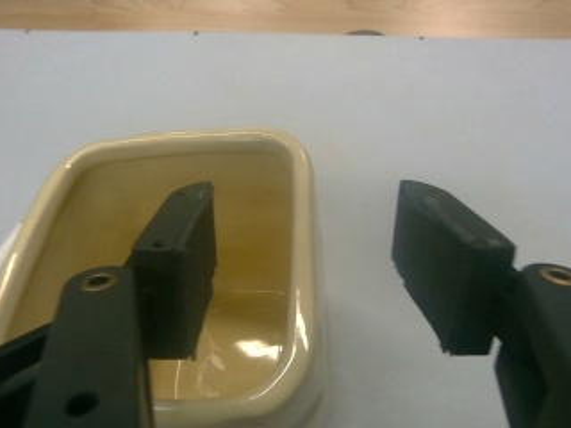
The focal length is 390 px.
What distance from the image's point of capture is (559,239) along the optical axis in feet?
0.666

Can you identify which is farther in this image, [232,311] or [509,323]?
[232,311]

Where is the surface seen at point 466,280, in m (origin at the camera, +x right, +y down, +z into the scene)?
(0.035, 0.013, 0.075)

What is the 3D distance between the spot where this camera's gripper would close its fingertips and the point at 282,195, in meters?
0.024

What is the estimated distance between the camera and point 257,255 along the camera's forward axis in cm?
16.8

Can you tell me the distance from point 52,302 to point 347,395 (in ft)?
0.414

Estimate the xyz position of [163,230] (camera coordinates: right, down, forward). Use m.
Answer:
(-0.025, 0.004, 0.080)

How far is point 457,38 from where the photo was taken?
0.310 meters

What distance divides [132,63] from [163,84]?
5.0cm

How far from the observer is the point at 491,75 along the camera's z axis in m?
0.281

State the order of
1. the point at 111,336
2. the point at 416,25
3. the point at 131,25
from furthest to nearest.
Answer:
1. the point at 131,25
2. the point at 416,25
3. the point at 111,336

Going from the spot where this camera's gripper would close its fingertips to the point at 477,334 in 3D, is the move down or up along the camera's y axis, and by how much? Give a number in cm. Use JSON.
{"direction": "down", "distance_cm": 1.8}

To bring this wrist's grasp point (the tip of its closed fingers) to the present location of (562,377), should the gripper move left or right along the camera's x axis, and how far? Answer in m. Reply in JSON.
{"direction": "right", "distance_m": 0.032}

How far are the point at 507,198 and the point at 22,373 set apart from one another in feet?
0.767

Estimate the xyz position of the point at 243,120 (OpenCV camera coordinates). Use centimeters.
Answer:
(-3.1, -6.9, 28.5)

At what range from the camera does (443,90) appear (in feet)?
0.913

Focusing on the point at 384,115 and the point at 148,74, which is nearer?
the point at 384,115

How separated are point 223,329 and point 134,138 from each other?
112 mm

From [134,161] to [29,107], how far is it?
0.271 meters

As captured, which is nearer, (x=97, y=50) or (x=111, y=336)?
(x=111, y=336)

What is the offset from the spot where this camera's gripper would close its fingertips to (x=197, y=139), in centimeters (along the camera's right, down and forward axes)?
(-3.4, -3.0, 0.9)

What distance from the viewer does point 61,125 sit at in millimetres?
307

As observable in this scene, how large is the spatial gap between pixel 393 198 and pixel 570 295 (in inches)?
6.55

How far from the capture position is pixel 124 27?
16.62 inches

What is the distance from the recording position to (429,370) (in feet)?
0.575

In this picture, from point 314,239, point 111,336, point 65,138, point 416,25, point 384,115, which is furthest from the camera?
point 416,25

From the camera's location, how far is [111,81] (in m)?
0.332
